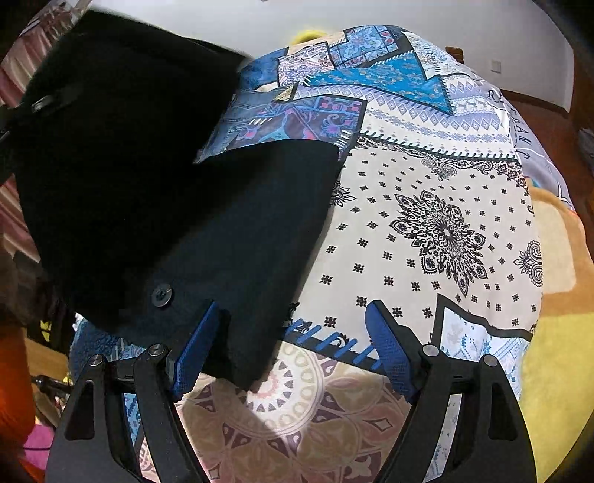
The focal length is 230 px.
- Distance from camera to the patterned bedspread located at (427, 223) minus distance to the spot at (261, 420): what is it? Tell me briefly.
- Something like 0.07m.
- In the actual world, the spot at (402, 123) is how far from the patterned bedspread located at (427, 223)? Tell me briefly.
- Approximately 0.19m.
- Let me know whether the spot at (239, 417) is farther from the camera than 0.055m. (yes/no)
- yes
- quick check: the spot at (274, 246) or the spot at (473, 180) closer to cam? Tell me briefly.
- The spot at (274, 246) is nearer.
- Depth estimate for the spot at (134, 368), please. Tell me briefly.
- I'd say 0.06m.
